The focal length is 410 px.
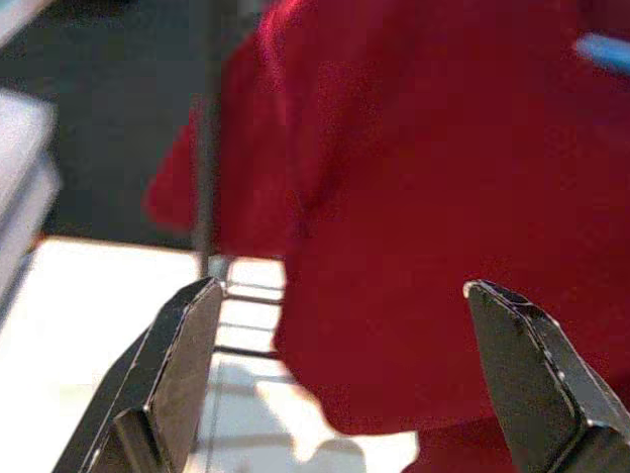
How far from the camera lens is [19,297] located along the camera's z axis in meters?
0.788

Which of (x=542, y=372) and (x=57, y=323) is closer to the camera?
(x=542, y=372)

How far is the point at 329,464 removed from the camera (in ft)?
2.282

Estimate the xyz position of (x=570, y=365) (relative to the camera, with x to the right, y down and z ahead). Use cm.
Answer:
(4.6, 2.3, 7.2)

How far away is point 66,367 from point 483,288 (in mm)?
817

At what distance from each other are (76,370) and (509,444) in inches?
31.97

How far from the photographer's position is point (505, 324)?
0.090 meters

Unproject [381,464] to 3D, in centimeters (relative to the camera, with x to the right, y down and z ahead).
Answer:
(11.6, 39.8, 70.5)

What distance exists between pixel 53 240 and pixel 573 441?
40.10 inches

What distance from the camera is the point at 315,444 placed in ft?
2.346

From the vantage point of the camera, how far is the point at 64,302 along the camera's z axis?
793mm

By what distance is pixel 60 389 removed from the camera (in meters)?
0.699

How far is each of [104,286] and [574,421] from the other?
35.41 inches

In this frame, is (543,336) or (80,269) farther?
(80,269)

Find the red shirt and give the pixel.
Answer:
(400, 197)

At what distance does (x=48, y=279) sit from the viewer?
0.815 metres

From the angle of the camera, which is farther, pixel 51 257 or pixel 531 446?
pixel 51 257

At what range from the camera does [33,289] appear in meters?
0.800
